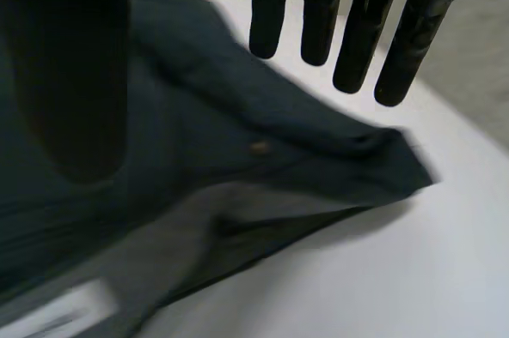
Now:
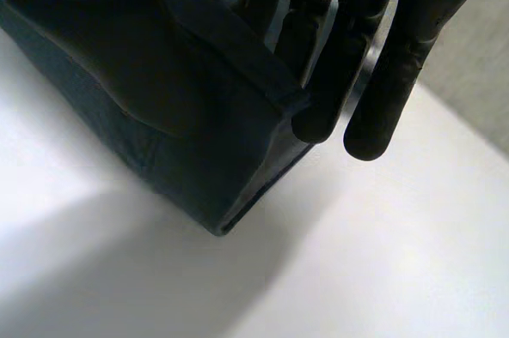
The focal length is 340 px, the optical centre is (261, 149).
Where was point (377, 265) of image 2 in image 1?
out of view
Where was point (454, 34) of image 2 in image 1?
out of view
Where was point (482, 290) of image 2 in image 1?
out of view
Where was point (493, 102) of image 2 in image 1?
out of view
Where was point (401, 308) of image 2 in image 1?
out of view
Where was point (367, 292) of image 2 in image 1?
out of view
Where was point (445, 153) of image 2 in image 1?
out of view
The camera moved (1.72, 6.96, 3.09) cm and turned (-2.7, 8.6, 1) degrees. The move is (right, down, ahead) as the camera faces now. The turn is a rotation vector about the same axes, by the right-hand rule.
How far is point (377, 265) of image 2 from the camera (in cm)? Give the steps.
Match in image 1: out of view, so can't triangulate
Estimated depth ≈ 22.3 cm
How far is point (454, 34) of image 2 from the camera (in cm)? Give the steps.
Match in image 1: out of view, so can't triangulate
Estimated depth ≈ 58.6 cm
